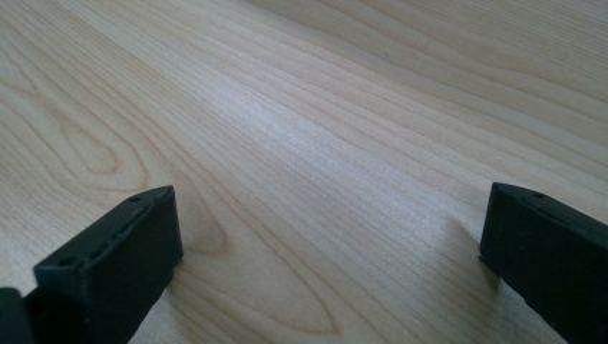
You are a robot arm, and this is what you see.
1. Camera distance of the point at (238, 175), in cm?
The point at (238, 175) appears at a camera distance of 11.1 centimeters.
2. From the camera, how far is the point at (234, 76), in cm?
From the lens, the point at (234, 76) is about 13.1 centimeters away.
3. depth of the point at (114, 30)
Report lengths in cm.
The photo places the point at (114, 30) at a depth of 14.2 centimeters.
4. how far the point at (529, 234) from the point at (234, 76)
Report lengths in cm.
The vector from the point at (529, 234) to the point at (234, 76) has a length of 11.4 centimeters.
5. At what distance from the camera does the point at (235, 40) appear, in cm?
The estimated depth of the point at (235, 40) from the camera is 14.0 centimeters.
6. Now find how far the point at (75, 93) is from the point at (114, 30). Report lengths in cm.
A string stretched from the point at (114, 30) to the point at (75, 93) would measure 3.7 centimeters.
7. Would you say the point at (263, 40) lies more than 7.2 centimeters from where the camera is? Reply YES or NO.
YES
